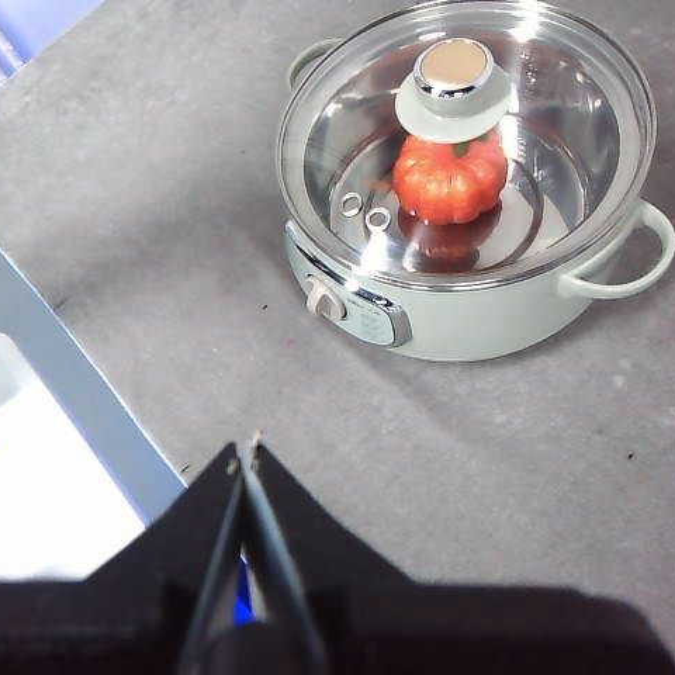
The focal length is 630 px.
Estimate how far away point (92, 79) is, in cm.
75.6
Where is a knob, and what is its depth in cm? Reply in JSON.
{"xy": [322, 301], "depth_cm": 45.7}
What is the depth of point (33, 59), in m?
0.80
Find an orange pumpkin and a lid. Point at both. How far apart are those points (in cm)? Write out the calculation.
Orange pumpkin: pixel (447, 183), depth ≈ 45.4 cm
Lid: pixel (478, 78), depth ≈ 37.9 cm
Difference in the image plane ≈ 4.5 cm
Depth difference = 45.4 - 37.9 = 7.5 cm
Total distance = √(difference in the image plane² + depth difference²) = √(4.5² + 7.5²) = 8.7 cm
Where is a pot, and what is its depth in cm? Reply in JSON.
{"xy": [484, 287], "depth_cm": 38.2}
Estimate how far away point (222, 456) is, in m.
0.12
